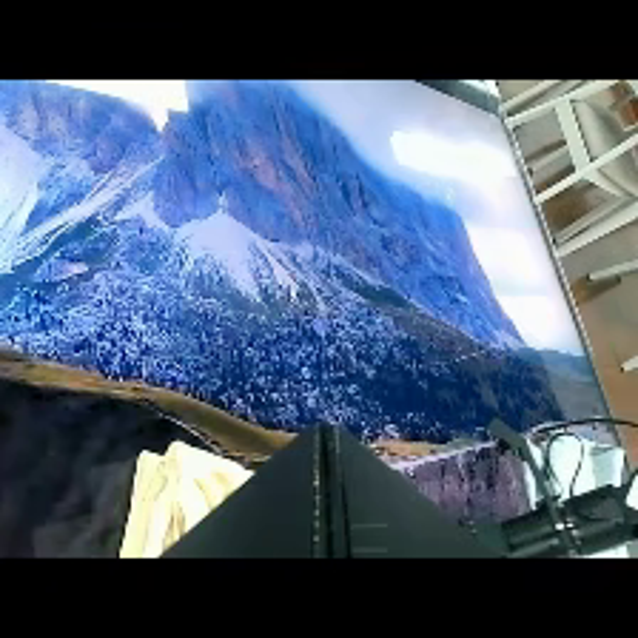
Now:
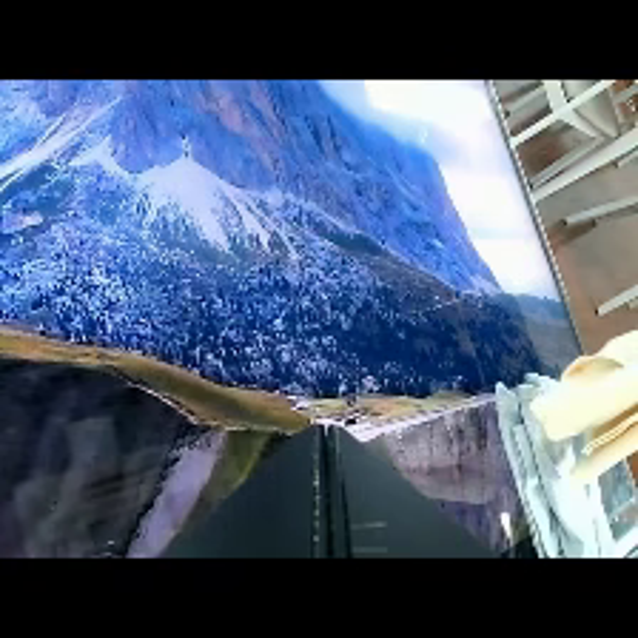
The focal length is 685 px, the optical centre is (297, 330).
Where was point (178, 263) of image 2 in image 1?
[211, 311]
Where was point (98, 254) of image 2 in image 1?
[137, 302]
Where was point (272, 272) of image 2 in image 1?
[300, 322]
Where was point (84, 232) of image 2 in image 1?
[124, 280]
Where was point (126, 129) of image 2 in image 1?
[168, 185]
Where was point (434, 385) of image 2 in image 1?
[454, 434]
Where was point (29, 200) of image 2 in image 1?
[76, 251]
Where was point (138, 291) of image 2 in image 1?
[172, 337]
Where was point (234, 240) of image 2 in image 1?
[266, 291]
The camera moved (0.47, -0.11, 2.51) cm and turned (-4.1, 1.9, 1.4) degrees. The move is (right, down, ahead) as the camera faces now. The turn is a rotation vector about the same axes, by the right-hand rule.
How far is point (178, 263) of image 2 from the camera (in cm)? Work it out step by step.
In image 1: (211, 311)
Lens distortion: small
With the camera's turn undone = (211, 311) rotated by (4.1, -1.9, -1.4) degrees = (186, 264)
Parallax in x = 186 - 178 = 8 px, too small to triangulate
Estimated depth: about 64.4 cm
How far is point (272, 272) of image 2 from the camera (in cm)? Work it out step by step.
In image 1: (300, 322)
Lens distortion: small
With the camera's turn undone = (300, 322) rotated by (4.1, -1.9, -1.4) degrees = (276, 273)
Parallax in x = 276 - 272 = 4 px, too small to triangulate
Estimated depth: about 73.0 cm
